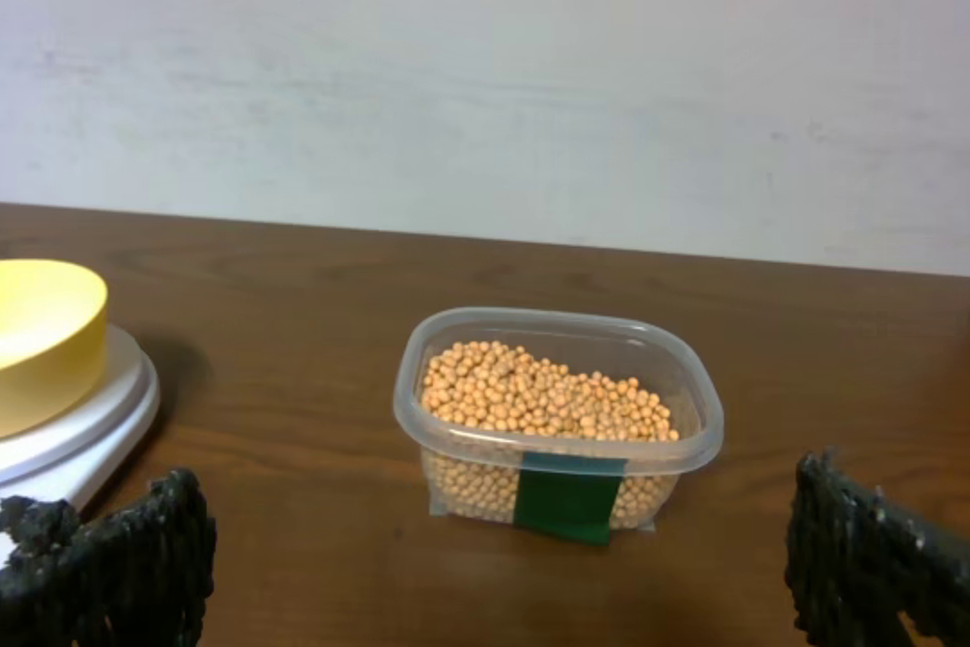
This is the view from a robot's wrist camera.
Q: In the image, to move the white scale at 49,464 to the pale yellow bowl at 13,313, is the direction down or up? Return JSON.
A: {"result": "up"}
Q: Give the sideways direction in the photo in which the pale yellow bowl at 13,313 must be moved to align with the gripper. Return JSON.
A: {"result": "right"}
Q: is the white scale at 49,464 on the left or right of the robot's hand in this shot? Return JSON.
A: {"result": "left"}
